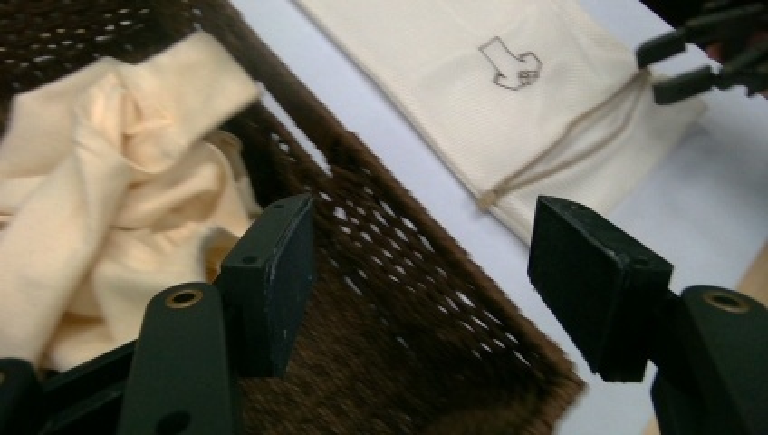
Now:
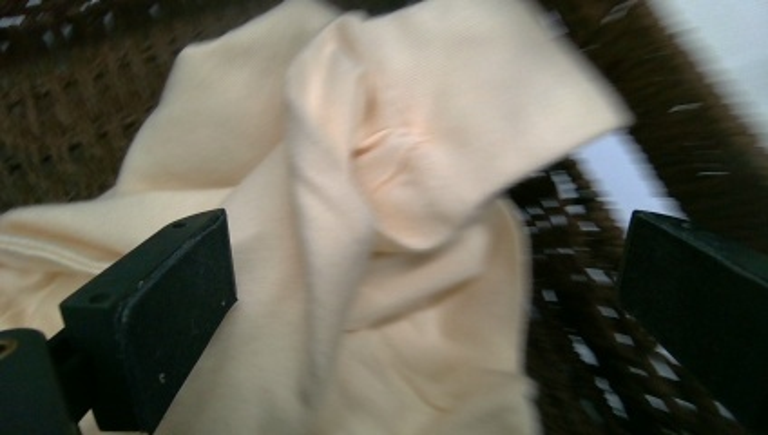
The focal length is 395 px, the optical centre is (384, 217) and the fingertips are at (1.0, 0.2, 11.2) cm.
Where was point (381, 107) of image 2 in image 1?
[142, 110]
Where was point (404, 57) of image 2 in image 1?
[154, 81]
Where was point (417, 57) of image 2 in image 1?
[162, 80]
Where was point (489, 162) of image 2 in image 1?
[193, 124]
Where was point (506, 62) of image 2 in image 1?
[208, 74]
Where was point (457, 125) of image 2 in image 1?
[185, 112]
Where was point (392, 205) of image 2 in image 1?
[145, 156]
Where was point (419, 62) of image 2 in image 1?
[163, 83]
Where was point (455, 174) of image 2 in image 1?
[177, 134]
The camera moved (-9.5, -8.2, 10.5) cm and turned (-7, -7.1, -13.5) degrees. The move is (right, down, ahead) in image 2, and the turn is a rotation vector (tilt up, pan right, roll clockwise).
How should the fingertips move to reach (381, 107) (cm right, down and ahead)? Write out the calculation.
Same point in image 1: (142, 110)
Lens distortion: small
Without the rotation = (142, 110) rotated by (7, 7.1, 13.5) degrees = (231, 17)
Shift in x = 231 - 381 = -150 px
Pixels from centre = 231 - 384 = -153 px
Depth = (focal length · move right - pixels from centre · move ahead) / shift = (395 · (-9.5) - (-153) · 10.5) / (-150) = (-3752.5 - (-1606.5)) / (-150) = -2146 / (-150) = 14.3 cm
Right of the camera = (x - centre x) · depth / focal length = (381 - 384) · 14.3 / 395 = -0.1 cm
Down from the camera = (y - centre y) · depth / focal length = (107 - 217) · 14.3 / 395 = -4.0 cm
Offset = (right, down, depth) - fingertips = (-0.1, -4.0, 14.3) - (1.0, 0.2, 11.2) = (-1.1, -4.2, 3.1) cm
Would the fingertips close on that exact spot? no
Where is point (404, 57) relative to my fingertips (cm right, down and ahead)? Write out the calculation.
Same point in image 1: (154, 81)
Lens distortion: small
Without the rotation = (154, 81) rotated by (7, 7.1, 13.5) degrees = (247, -11)
Shift in x = 247 - 404 = -157 px
Pixels from centre = 247 - 384 = -137 px
Depth = (focal length · move right - pixels from centre · move ahead) / shift = (395 · (-9.5) - (-137) · 10.5) / (-157) = (-3752.5 - (-1438.5)) / (-157) = -2314 / (-157) = 14.7 cm
Right of the camera = (x - centre x) · depth / focal length = (404 - 384) · 14.7 / 395 = 0.7 cm
Down from the camera = (y - centre y) · depth / focal length = (57 - 217) · 14.7 / 395 = -6.0 cm
Offset = (right, down, depth) - fingertips = (0.7, -6.0, 14.7) - (1.0, 0.2, 11.2) = (-0.3, -6.2, 3.5) cm
Would the fingertips close on that exact spot? no
